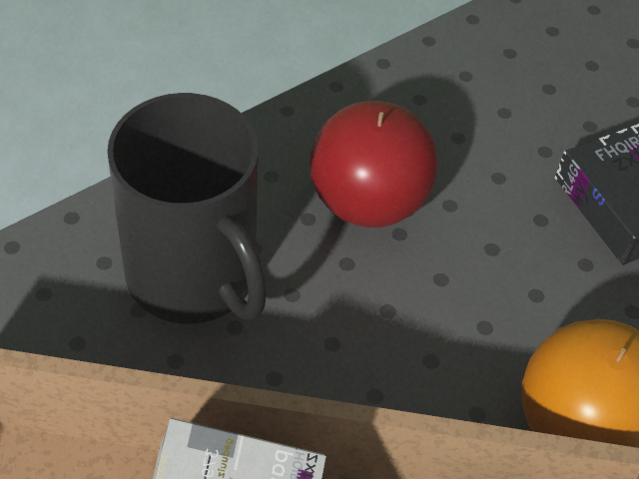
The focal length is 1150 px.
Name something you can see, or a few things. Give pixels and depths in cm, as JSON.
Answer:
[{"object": "mug", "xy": [189, 239], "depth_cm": 61.8}]

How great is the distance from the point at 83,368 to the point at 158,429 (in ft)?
0.19

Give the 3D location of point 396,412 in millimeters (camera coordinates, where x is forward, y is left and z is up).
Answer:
(578, -39, -87)

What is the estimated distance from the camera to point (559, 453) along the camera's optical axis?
0.57m

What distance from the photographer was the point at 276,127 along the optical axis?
784mm

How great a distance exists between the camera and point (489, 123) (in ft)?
2.62

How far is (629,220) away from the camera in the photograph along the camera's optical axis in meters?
0.72

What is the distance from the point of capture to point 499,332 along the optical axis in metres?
0.70

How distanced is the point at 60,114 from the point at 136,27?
22.5cm

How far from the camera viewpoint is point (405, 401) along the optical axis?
0.67 m

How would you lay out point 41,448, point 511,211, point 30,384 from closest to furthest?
point 30,384 < point 41,448 < point 511,211

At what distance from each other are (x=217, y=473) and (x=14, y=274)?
0.840 ft

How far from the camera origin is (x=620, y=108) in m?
0.81

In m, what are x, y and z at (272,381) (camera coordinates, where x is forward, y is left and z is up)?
(0.669, 0.028, -0.083)

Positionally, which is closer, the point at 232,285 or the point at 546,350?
the point at 546,350

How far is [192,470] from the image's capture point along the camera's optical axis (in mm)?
503

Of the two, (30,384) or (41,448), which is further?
(41,448)

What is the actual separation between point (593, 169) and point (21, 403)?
15.03 inches
